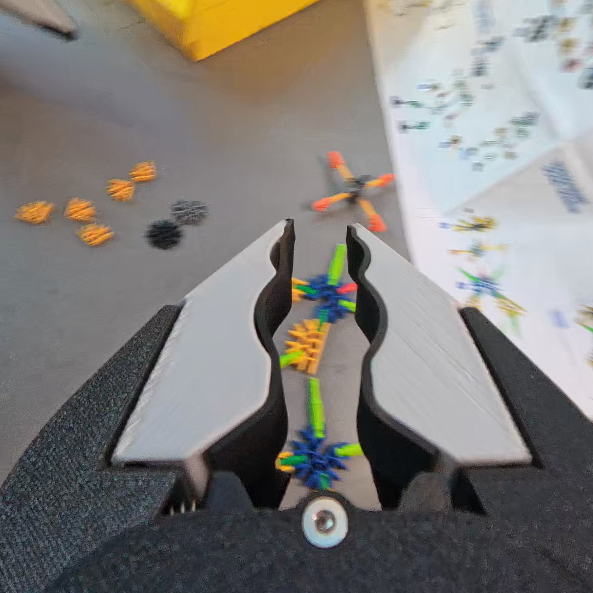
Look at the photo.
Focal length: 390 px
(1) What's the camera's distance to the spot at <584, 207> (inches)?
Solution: 10.4in
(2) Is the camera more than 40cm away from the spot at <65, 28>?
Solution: No
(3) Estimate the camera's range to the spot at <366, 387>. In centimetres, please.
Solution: 7.6cm
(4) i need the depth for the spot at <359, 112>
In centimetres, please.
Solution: 36.1cm
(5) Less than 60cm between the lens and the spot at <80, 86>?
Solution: Yes
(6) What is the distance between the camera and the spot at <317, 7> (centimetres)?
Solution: 39.6cm
